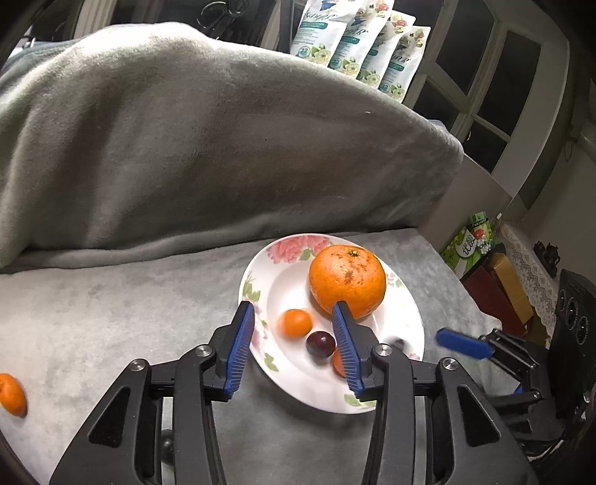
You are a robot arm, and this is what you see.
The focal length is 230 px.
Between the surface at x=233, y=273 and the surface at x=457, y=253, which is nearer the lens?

the surface at x=233, y=273

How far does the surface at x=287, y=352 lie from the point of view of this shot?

6.4 in

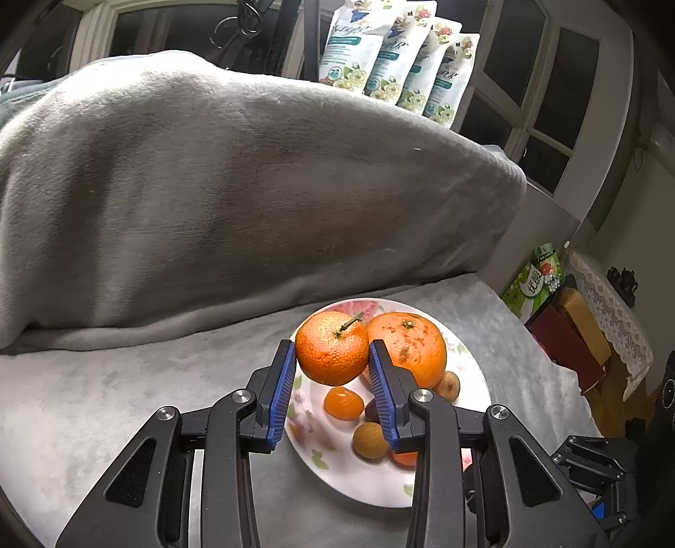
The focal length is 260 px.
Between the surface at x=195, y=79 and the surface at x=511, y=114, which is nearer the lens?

the surface at x=195, y=79

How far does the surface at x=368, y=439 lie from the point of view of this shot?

5.8 in

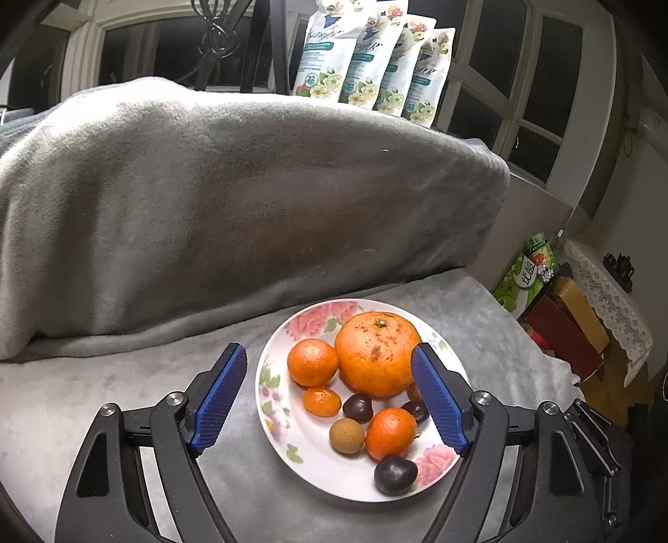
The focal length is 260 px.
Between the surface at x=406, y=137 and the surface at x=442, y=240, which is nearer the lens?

the surface at x=406, y=137

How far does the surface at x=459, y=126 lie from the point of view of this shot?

45.4 in

